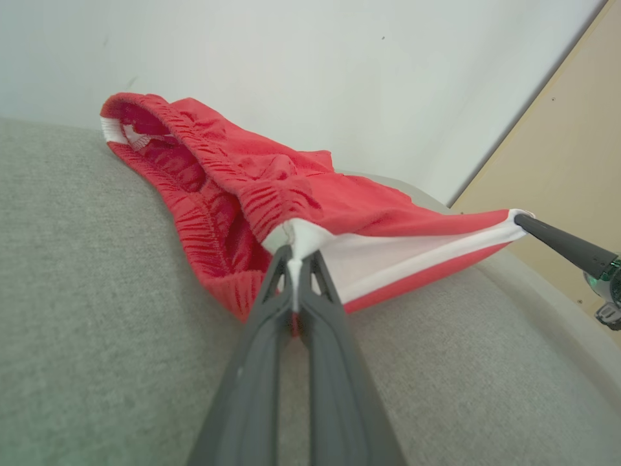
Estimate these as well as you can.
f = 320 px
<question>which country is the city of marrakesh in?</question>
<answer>morocco</answer>
<question>Give me the direct distance from the surface at (366, 32) to the surface at (4, 17). Measure in inches. A rough figure will do. Return JSON.</question>
<answer>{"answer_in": 19}</answer>
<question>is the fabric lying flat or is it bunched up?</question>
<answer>it's bunched up and wrinkled, with one part pulled out to the side.</answer>
<question>Estimate the distance that separates the point at (330, 39) and the surface at (87, 76). Measure in inches. A rough figure will do. Return JSON.</question>
<answer>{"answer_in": 14}</answer>
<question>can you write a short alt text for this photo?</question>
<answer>a gripper's jaws pinch a piece of cloth on a grey surface while another tool pulls at it from the right.</answer>
<question>Depth reading at the surface at (366, 32)? Measure in inches. A rough figure will do. Return JSON.</question>
<answer>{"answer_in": 20}</answer>
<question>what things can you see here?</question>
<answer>red and white cloth, gripper jaws, another gripper tip, grey surface, pale background</answer>
<question>Depth reading at the surface at (132, 24)? Measure in inches. A rough figure will do. Return JSON.</question>
<answer>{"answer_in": 12}</answer>
